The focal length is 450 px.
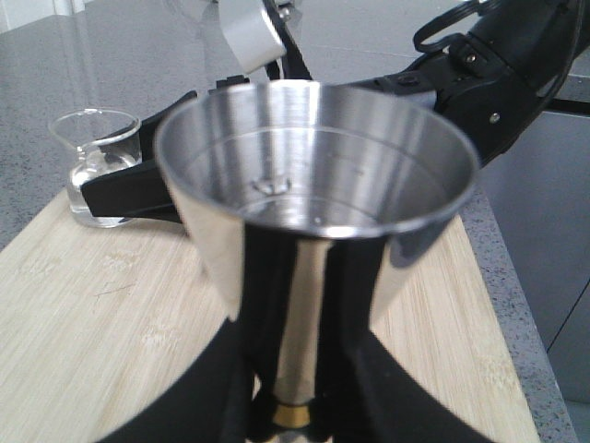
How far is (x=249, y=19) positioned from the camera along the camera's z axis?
0.711ft

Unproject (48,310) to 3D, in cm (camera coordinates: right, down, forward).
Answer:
(-12.4, 5.4, 23.0)

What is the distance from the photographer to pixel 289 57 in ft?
0.767

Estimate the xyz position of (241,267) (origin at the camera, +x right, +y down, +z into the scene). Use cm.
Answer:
(-0.9, 1.0, 7.2)

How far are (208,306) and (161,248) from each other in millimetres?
56

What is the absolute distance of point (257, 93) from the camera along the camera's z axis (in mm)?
109

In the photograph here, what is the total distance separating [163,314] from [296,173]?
0.146m

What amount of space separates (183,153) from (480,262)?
0.271 metres

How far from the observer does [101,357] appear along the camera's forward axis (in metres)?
0.210

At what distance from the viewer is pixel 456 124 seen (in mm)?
272

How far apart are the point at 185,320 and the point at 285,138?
147 millimetres

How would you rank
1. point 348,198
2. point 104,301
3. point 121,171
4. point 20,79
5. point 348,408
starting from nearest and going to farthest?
1. point 348,408
2. point 348,198
3. point 104,301
4. point 121,171
5. point 20,79

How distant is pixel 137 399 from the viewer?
19.4 cm

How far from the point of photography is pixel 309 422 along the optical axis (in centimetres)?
8.8

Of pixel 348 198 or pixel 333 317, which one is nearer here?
pixel 333 317

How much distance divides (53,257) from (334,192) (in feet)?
0.675

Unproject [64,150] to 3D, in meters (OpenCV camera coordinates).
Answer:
(-0.195, -0.044, 0.386)

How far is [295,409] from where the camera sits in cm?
8.9

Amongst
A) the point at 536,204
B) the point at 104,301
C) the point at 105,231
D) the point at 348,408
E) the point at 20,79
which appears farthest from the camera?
the point at 536,204

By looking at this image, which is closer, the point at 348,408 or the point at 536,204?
the point at 348,408

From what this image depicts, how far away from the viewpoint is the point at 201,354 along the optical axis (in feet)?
0.272

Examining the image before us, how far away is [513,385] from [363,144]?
0.536 feet

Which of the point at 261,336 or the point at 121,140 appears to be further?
the point at 121,140
